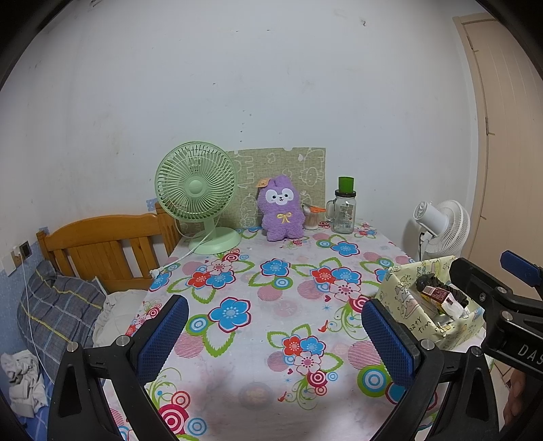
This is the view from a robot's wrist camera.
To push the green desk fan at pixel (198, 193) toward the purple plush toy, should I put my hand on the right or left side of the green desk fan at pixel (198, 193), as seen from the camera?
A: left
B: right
A: left
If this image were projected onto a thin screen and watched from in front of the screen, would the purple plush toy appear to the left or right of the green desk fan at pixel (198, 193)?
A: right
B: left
A: right
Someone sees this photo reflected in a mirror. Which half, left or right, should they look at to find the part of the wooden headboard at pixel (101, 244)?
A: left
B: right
B: right
